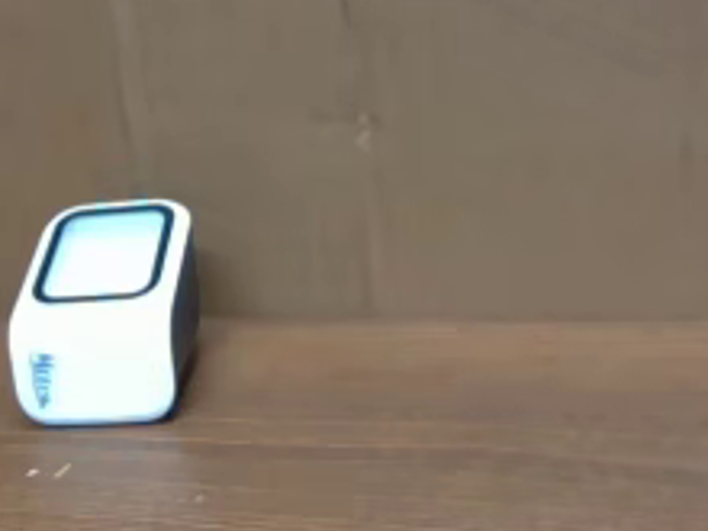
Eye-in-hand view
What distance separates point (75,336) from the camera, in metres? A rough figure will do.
0.53 m
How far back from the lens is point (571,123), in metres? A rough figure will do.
0.59 m
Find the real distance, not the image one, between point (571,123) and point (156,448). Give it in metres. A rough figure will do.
0.28 m
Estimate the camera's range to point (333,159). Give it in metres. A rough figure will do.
0.63 m
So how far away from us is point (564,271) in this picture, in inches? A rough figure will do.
24 in
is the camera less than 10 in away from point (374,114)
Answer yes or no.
no
